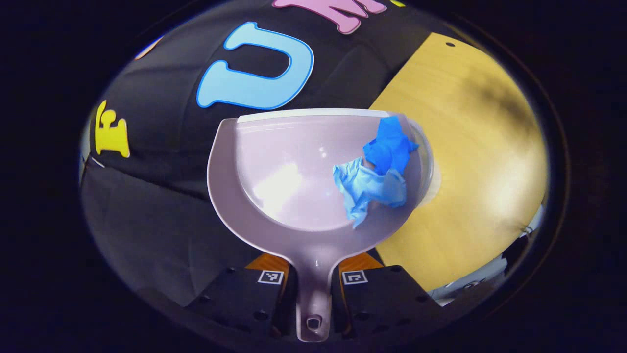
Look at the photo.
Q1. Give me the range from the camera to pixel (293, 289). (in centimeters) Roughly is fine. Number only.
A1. 7

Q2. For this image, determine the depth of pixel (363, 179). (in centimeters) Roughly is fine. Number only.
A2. 13

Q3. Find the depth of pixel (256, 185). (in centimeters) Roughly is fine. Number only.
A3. 14

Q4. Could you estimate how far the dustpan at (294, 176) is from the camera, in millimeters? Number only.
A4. 144

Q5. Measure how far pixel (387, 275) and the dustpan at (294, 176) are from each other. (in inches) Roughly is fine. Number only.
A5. 5

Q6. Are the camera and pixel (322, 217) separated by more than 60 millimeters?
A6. Yep

